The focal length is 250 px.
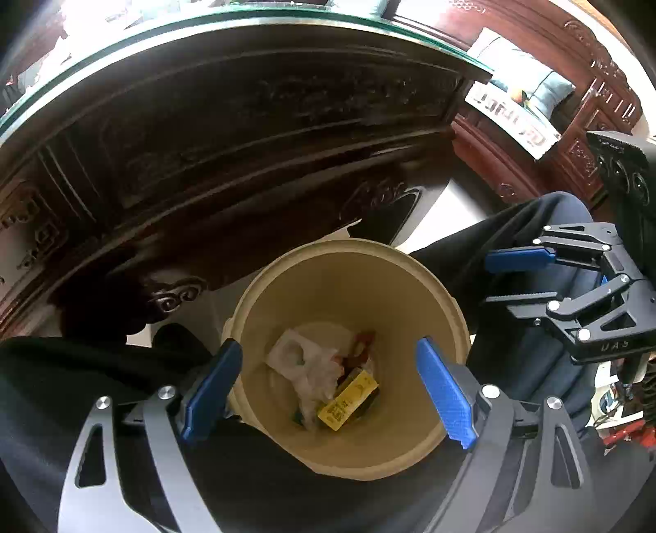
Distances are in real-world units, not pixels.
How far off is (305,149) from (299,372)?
1.176 feet

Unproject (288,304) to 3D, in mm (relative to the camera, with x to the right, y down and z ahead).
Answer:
(-62, 47, 384)

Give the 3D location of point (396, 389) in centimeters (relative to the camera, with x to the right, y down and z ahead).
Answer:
(11.7, 20.0, 39.5)

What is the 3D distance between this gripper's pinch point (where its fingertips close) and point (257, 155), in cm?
15.4

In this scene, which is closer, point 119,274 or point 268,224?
point 119,274

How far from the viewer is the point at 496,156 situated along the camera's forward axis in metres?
0.58

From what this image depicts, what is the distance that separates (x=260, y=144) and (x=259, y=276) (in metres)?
0.14

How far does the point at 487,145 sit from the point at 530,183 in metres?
0.18

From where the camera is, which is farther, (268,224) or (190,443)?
(268,224)

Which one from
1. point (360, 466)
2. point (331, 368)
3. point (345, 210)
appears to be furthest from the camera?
point (331, 368)

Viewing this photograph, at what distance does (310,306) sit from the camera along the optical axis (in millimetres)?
442

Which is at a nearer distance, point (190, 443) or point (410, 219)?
point (190, 443)

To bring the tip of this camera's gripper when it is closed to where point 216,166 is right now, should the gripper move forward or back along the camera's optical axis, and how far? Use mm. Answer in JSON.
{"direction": "forward", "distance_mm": 38}

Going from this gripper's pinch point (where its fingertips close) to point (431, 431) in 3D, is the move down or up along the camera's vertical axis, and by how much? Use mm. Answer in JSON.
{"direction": "down", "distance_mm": 148}

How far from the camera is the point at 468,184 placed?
0.72m

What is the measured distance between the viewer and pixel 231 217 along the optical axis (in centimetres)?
21.2

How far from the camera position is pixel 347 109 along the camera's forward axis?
0.652 feet

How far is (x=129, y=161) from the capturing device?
0.375ft

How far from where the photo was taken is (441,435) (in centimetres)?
22.3

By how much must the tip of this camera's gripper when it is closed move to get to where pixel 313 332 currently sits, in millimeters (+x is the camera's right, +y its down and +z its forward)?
(-30, 82, 362)

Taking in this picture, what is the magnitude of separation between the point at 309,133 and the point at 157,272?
18.5 cm

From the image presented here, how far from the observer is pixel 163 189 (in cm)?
15.1

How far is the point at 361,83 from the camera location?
179mm

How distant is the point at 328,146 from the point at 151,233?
17.8 cm

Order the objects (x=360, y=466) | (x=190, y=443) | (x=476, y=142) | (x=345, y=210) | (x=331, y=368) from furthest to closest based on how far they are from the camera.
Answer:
1. (x=476, y=142)
2. (x=331, y=368)
3. (x=345, y=210)
4. (x=360, y=466)
5. (x=190, y=443)

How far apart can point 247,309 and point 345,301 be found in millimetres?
224

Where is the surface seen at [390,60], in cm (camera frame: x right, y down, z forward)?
(5.6, -19.6, 16.5)
